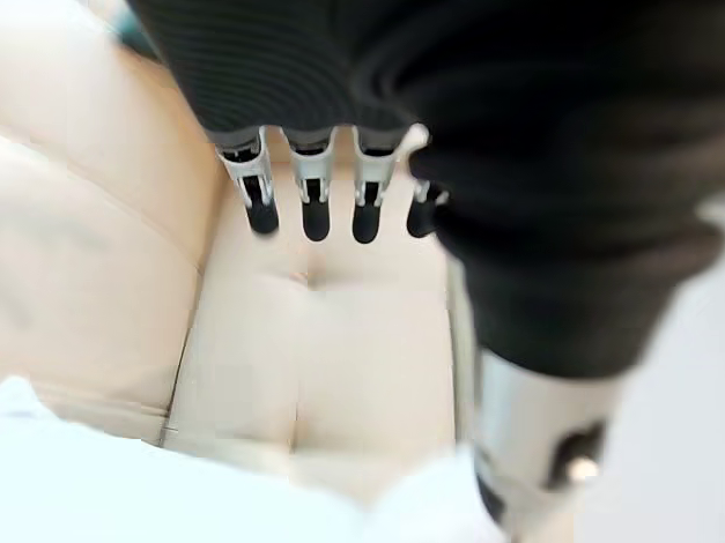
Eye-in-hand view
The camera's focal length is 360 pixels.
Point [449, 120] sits 2.3 inches from the camera.
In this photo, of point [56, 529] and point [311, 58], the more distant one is point [56, 529].
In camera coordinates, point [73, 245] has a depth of 13.5 inches.
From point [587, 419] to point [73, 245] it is 16.4 inches.
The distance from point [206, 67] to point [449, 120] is 2.0 inches.
